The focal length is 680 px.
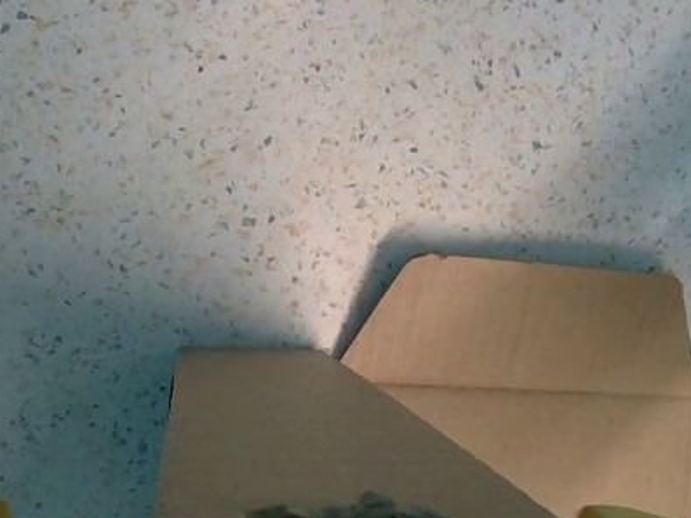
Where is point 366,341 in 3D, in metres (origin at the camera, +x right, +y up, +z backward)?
(0.007, -0.029, -0.240)

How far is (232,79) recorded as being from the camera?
0.227 m

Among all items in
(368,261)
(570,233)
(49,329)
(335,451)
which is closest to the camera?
(335,451)

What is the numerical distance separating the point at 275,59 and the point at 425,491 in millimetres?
176

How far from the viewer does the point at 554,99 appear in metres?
0.262

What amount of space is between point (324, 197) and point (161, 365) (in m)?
0.080

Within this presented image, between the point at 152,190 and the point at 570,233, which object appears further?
the point at 570,233

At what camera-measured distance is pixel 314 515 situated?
7.7 cm

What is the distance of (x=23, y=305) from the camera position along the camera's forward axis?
0.207 meters

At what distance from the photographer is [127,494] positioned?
0.217 meters

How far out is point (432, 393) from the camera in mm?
248

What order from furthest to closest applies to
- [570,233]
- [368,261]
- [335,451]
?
[570,233], [368,261], [335,451]

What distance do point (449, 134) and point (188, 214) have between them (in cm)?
9.8

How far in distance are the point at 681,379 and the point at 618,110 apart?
0.109 meters

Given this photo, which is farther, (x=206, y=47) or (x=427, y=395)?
(x=427, y=395)

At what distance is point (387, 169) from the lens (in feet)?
0.798

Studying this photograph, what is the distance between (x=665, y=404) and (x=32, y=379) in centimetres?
23.8

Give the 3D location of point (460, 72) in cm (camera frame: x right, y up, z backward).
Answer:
(4.1, 6.7, -25.1)

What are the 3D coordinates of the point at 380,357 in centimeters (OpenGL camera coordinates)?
(1.2, -3.5, -24.2)

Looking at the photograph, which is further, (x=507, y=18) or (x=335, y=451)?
(x=507, y=18)

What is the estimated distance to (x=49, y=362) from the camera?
20.9 centimetres

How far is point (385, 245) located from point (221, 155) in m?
0.065

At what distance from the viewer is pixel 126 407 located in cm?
21.7
